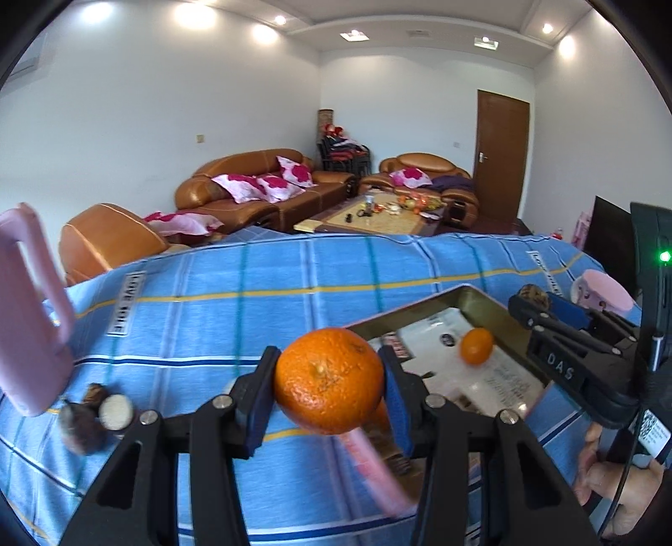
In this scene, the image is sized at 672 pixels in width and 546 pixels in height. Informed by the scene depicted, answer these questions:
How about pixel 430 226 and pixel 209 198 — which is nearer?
pixel 430 226

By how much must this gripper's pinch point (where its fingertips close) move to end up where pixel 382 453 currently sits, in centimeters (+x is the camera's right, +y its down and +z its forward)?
(3.9, 8.6, 2.5)

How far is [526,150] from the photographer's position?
2.641 meters

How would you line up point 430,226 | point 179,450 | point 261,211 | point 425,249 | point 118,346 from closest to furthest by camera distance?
point 179,450
point 118,346
point 425,249
point 430,226
point 261,211

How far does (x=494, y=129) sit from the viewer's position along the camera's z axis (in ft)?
9.027

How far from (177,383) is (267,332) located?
10.6 cm

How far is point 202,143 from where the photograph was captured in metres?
2.074

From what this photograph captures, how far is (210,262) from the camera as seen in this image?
295 mm

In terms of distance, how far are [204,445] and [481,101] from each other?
177.15 inches

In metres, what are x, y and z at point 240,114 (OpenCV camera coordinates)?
(-1.018, -1.991, 2.354)

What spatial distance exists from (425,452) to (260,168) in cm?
290.5

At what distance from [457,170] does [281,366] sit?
384.6 cm

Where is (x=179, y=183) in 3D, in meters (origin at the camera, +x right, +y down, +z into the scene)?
(-1.416, -0.987, 2.010)

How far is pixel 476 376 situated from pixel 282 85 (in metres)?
3.916

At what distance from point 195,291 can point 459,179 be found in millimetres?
3497

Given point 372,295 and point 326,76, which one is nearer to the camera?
point 372,295

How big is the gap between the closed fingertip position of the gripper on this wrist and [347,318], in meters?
0.145

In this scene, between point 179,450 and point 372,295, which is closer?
point 179,450

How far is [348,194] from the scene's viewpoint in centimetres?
316.2

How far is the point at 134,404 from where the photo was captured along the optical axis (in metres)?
0.170

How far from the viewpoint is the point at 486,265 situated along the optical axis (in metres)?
0.314

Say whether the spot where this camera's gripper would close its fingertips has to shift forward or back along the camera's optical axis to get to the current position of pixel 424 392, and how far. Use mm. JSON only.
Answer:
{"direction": "back", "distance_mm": 51}

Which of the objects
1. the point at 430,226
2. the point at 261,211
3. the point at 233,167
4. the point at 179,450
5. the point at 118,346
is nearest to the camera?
the point at 179,450

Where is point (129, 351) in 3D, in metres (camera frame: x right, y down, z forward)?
(-0.214, 0.069, 0.209)

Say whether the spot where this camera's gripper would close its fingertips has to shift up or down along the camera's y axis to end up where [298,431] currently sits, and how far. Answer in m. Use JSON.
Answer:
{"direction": "down", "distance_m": 0.074}

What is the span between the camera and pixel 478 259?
0.319 m

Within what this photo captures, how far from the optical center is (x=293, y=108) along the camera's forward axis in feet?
10.160
